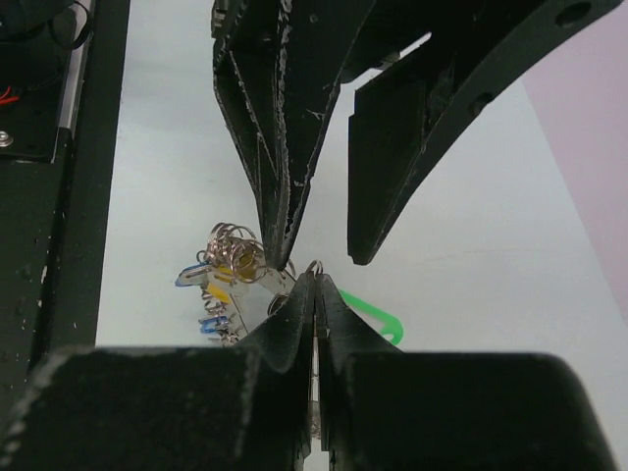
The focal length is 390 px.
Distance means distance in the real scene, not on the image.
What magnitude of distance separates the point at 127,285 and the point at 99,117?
187 mm

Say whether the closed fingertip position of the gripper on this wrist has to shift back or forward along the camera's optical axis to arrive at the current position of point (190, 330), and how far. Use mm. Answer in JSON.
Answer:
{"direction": "forward", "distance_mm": 194}

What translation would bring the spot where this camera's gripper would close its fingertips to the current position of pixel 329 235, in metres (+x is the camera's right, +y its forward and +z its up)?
(0.013, 0.288, 0.020)

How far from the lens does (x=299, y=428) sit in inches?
2.36

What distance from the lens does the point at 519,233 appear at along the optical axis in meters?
0.560

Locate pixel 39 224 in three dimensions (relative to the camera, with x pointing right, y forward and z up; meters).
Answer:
(-0.243, 0.330, 0.012)

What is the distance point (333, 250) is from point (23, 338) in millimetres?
288

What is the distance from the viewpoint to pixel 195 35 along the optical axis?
0.485 m

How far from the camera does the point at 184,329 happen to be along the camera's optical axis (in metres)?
0.343

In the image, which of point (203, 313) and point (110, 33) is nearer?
point (203, 313)

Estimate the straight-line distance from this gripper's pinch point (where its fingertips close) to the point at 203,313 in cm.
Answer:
23.6

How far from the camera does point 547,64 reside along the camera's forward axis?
0.690 m

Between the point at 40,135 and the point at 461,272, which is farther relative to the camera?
the point at 461,272

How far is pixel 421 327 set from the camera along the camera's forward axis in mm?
433

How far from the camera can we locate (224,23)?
0.404 ft

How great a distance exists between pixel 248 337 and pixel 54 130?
0.386 metres

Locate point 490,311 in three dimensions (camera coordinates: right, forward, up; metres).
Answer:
(0.216, 0.480, -0.092)

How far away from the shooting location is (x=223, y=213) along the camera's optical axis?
400 mm

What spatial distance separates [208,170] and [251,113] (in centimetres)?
30.0

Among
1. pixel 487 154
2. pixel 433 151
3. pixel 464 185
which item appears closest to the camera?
pixel 433 151

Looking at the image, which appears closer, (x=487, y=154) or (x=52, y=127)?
(x=52, y=127)

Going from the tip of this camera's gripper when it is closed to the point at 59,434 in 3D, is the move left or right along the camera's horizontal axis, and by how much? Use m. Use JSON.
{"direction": "left", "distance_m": 0.019}

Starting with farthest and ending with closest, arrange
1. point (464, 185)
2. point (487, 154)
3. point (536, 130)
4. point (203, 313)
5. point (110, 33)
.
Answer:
point (536, 130)
point (487, 154)
point (464, 185)
point (110, 33)
point (203, 313)

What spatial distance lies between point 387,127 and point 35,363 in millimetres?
322

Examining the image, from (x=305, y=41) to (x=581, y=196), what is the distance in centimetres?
68.8

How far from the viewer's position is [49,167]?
0.352m

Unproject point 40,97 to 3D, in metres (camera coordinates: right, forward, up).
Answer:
(-0.270, 0.369, 0.137)
